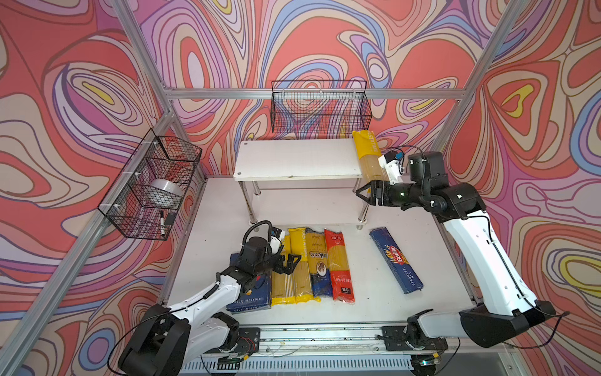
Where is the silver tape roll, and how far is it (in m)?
(165, 187), 0.748 m
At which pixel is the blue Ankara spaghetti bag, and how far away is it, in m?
(319, 256), 0.913 m
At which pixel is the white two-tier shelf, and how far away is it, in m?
(329, 159), 0.802 m
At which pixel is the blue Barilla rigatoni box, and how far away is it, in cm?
(258, 296), 77.3 cm
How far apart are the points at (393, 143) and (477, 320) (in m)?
0.878
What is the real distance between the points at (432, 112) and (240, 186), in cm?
89.0
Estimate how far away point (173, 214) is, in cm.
75.0
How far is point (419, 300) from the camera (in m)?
0.850
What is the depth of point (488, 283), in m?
0.390
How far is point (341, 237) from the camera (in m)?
0.983
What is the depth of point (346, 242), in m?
0.980
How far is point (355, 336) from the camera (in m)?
0.760
